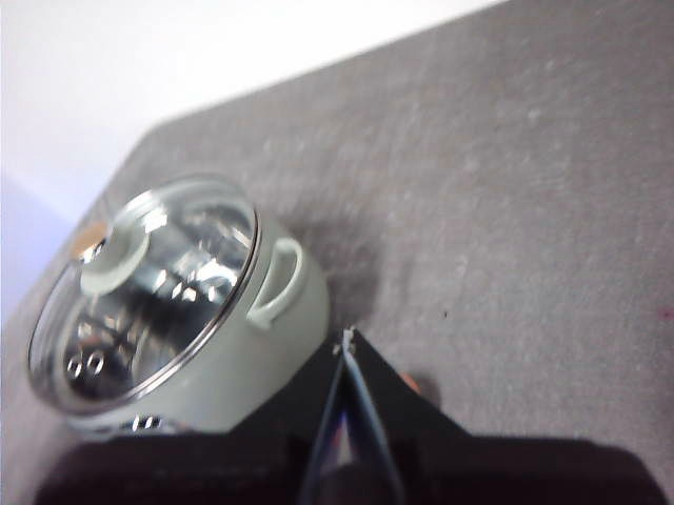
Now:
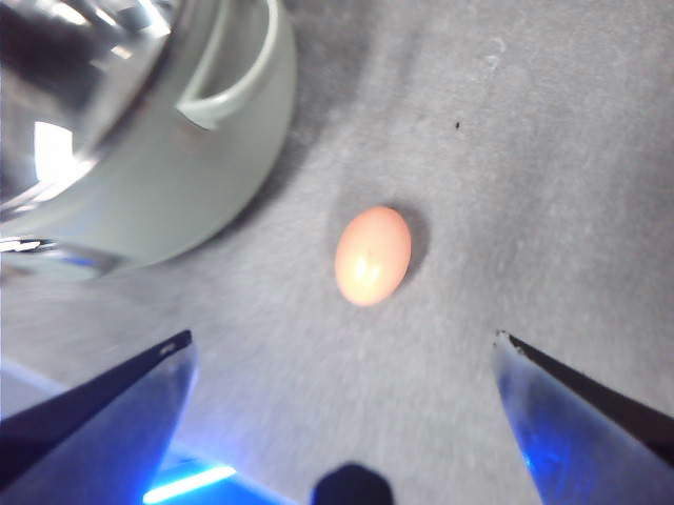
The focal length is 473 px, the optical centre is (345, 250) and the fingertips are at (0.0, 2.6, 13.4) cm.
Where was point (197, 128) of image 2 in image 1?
[257, 329]
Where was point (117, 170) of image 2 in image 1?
[207, 360]
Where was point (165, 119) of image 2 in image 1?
[238, 324]
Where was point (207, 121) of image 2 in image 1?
[263, 322]
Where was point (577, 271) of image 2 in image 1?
[559, 400]
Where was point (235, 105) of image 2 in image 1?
[281, 306]
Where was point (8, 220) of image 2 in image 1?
[132, 403]
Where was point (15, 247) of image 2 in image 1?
[134, 422]
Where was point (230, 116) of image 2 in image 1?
[278, 315]
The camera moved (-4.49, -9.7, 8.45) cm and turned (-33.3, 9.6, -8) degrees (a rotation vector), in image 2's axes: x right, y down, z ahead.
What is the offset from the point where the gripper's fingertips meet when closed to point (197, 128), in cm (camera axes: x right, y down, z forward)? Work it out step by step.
Same point in image 1: (257, 329)
Lens distortion: small
Without the rotation = (257, 329) rotated by (33.3, -9.6, 8) degrees = (167, 16)
Parallax in y = 16 − 128 = -112 px
Pixels from centre = 16 − 250 = -234 px
Depth = (focal length × move down − pixels from centre × move ahead) ÷ parallax = (473 × (-9.7) − (-234) × 8.45) ÷ (-112) = (-4588.1 − (-1977.3)) ÷ (-112) = -2610.8 ÷ (-112) = 23.3 cm
Right of the camera = (x − centre x) × depth ÷ focal length = (197 − 345) × 23.3 ÷ 473 = -7.3 cm
Down from the camera = (y − centre y) × depth ÷ focal length = (128 − 250) × 23.3 ÷ 473 = -6.0 cm
Offset = (right, down, depth) − fingertips = (-7.3, -6.0, 23.3) − (0.0, 2.6, 13.4) = (-7.3, -8.6, 9.9) cm
Would the fingertips close on that exact spot? no
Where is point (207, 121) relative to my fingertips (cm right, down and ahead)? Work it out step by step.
Same point in image 1: (263, 322)
Lens distortion: small
Without the rotation = (263, 322) rotated by (33.3, -9.6, 8) degrees = (174, 8)
Parallax in y = 8 − 121 = -113 px
Pixels from centre = 8 − 250 = -242 px
Depth = (focal length × move down − pixels from centre × move ahead) ÷ parallax = (473 × (-9.7) − (-242) × 8.45) ÷ (-113) = (-4588.1 − (-2044.9)) ÷ (-113) = -2543.2 ÷ (-113) = 22.5 cm
Right of the camera = (x − centre x) × depth ÷ focal length = (207 − 345) × 22.5 ÷ 473 = -6.6 cm
Down from the camera = (y − centre y) × depth ÷ focal length = (121 − 250) × 22.5 ÷ 473 = -6.1 cm
Offset = (right, down, depth) − fingertips = (-6.6, -6.1, 22.5) − (0.0, 2.6, 13.4) = (-6.6, -8.7, 9.1) cm
Would the fingertips close on that exact spot? no
